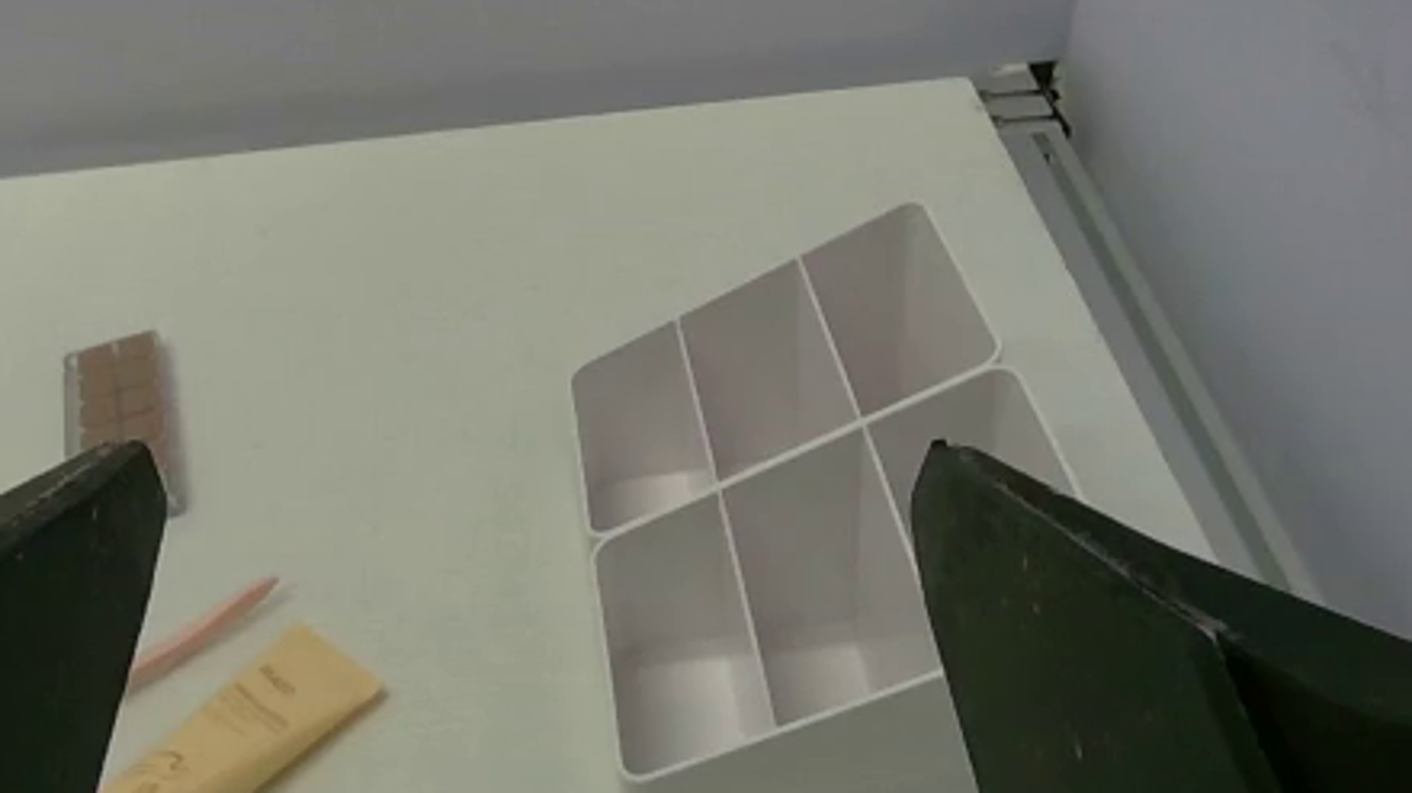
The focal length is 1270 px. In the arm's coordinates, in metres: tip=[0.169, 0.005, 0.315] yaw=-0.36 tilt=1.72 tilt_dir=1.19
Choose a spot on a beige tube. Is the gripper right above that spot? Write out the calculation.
Beige tube: at (213, 756)
Spot straight below the gripper: below the image
Error right in the image ≈ -0.159 m
Error up in the image ≈ 0.141 m
Image right, in the arm's axes = (cos(yaw), sin(yaw)) = (cos(-0.36), sin(-0.36)) = (0.936, -0.352)
Image up, in the arm's axes = (-sin(yaw), cos(yaw)) = (0.352, 0.936)
Move = error right × image right + error up × image up = -0.159 × (0.936, -0.352) + 0.141 × (0.352, 0.936) = (-0.099, 0.188) m
Goal = tip + move = (0.169, 0.005) + (-0.099, 0.188) = (0.070, 0.193) m
Length of the move = √((-0.099)² + 0.188²) = 0.212 m
Lined up (within 0.02 m)? 0.212 ≥ 0.02, so no
